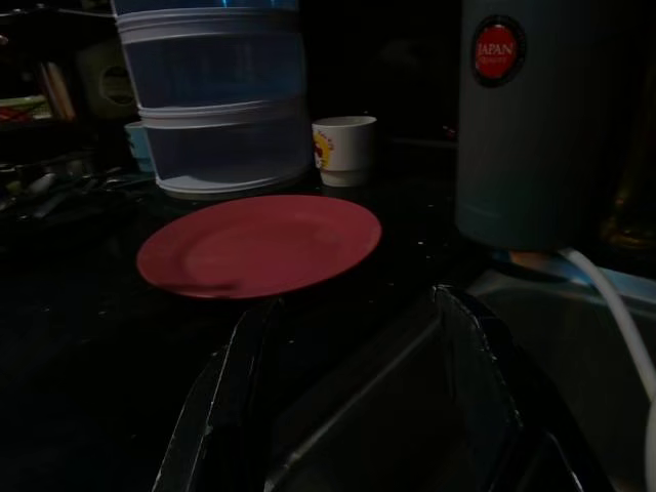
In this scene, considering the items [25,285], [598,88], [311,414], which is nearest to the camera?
[311,414]

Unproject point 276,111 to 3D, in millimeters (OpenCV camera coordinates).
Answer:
(-65, -162, 539)

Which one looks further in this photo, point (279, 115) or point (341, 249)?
point (279, 115)

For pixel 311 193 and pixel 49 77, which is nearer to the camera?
pixel 311 193

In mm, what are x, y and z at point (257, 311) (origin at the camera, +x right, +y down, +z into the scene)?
(-16, 17, 96)

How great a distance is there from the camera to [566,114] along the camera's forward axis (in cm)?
30.1

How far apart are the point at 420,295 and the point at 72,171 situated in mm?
666

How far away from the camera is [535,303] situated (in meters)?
0.349

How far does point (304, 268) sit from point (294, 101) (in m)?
0.302

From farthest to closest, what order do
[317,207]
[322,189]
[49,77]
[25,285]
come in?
[49,77]
[322,189]
[317,207]
[25,285]

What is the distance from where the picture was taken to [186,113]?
52.3cm

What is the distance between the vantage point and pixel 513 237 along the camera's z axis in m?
0.355

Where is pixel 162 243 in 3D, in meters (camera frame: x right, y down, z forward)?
(-0.153, 0.007, 0.386)

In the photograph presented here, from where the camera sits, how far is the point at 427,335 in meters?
0.310

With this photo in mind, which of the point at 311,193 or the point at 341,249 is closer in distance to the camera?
the point at 341,249

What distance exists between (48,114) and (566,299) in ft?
2.919

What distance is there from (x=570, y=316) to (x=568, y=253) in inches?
2.04

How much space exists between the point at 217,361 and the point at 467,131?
0.330m

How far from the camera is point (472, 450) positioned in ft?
0.260

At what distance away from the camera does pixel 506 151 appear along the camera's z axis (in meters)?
0.329

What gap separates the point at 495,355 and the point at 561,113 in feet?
0.940

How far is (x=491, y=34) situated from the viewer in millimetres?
302

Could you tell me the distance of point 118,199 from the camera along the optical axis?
1.899 ft
